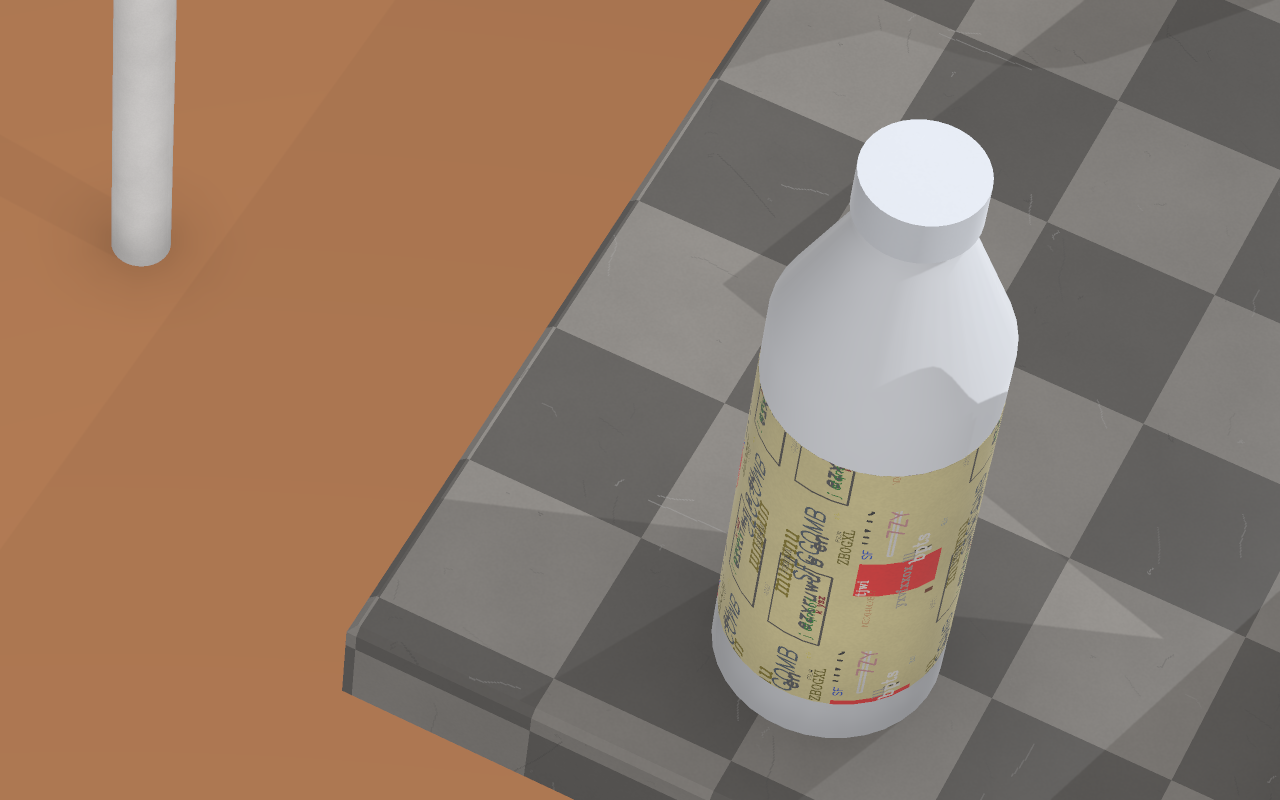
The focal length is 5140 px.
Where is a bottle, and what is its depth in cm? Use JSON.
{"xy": [868, 445], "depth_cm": 114.9}
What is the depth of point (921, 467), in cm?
115.7
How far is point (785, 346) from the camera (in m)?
1.150
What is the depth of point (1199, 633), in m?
1.273
